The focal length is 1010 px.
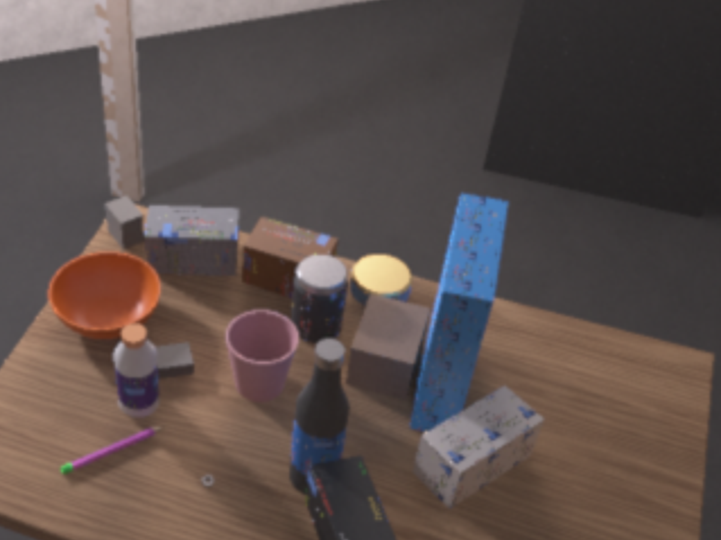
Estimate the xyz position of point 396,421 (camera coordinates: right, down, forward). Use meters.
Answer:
(0.045, 0.194, 1.312)

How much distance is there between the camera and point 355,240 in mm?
2812

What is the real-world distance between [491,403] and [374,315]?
0.194m

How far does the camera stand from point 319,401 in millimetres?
1106

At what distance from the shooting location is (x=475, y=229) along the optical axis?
48.06 inches

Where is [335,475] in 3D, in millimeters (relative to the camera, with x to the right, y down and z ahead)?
(-28, 233, 1147)

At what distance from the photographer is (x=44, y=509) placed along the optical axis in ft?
3.772

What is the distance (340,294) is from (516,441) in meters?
0.290

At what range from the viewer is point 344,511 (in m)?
1.113

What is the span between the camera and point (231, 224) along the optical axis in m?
1.446

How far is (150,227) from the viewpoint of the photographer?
1426mm

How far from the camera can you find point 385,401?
4.377ft

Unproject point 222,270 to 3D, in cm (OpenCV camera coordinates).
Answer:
(-19.9, 0.0, 146.3)

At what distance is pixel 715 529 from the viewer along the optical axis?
7.404 ft
